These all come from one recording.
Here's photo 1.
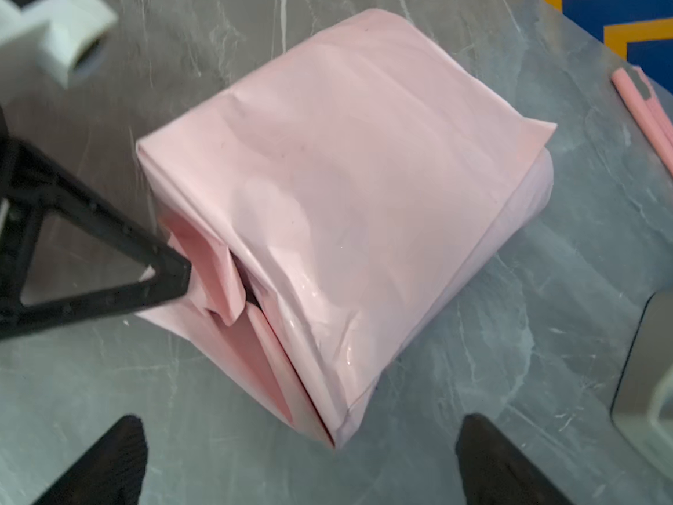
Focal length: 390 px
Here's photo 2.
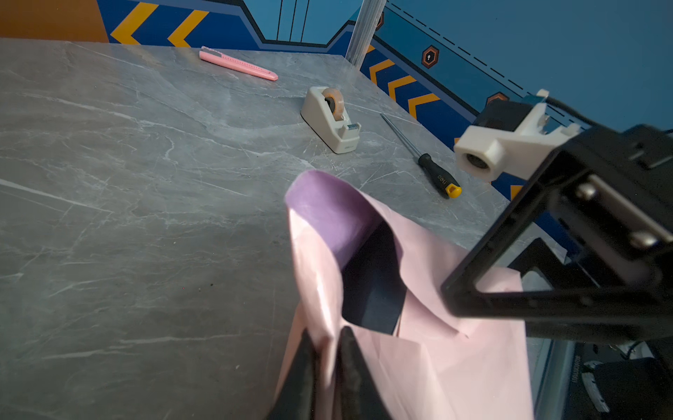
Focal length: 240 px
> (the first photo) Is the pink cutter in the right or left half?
right
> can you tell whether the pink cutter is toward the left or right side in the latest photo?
left
